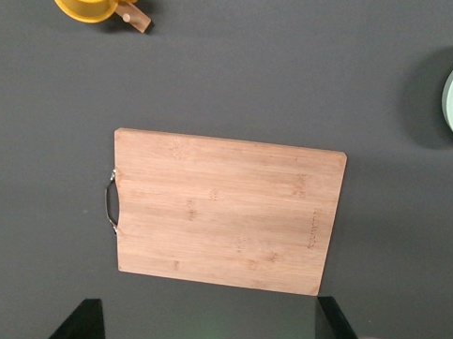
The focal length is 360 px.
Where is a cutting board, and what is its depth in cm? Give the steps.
Pixel: (218, 212)
Opposite edges: (118, 198), (332, 224)
Size in pixels = √((332 - 118)² + (224 - 198)²) = 216 px
Physical size ≈ 32.6 cm
Distance = focal length · physical size / size in pixels = 360 · 32.6 / 216 = 54.3 cm
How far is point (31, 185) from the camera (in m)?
0.569
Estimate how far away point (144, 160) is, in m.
0.530
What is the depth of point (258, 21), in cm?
46.4
